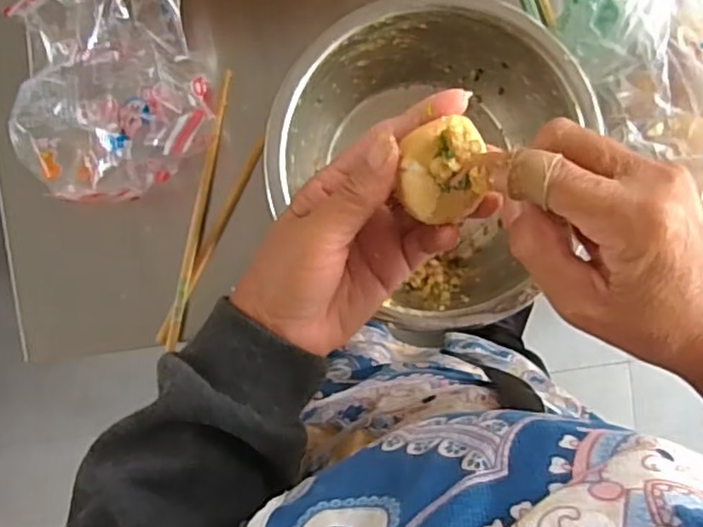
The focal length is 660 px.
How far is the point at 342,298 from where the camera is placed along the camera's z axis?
0.365 metres

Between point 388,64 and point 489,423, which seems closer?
point 489,423

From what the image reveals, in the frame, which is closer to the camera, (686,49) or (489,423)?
(489,423)

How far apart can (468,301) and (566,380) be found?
0.474 m

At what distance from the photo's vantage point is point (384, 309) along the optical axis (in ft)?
1.526

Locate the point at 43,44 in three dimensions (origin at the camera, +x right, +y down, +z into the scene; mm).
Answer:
(-244, -173, 531)

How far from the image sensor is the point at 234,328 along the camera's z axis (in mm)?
343

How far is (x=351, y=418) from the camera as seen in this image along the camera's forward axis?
1.326 ft

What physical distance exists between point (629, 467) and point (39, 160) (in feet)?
1.538

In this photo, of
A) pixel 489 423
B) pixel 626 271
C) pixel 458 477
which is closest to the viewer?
pixel 458 477

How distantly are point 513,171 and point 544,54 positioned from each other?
220 millimetres

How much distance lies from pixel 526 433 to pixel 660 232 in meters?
0.099

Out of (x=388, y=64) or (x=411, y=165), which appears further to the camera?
(x=388, y=64)

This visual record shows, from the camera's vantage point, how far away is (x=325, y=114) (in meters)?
0.521

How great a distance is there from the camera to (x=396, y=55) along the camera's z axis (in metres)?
0.518

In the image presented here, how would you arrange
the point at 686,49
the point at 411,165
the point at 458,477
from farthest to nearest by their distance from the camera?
the point at 686,49
the point at 411,165
the point at 458,477

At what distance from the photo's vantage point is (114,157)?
51.1 centimetres

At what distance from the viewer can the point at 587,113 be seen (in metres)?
0.461

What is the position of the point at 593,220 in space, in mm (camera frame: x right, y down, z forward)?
(100, -18, 273)

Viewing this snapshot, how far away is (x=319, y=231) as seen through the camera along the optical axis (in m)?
0.332

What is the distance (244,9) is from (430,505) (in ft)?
1.693

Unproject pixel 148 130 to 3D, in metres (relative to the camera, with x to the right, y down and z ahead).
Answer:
(-0.156, -0.102, 0.513)

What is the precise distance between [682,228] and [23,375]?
4.821 ft
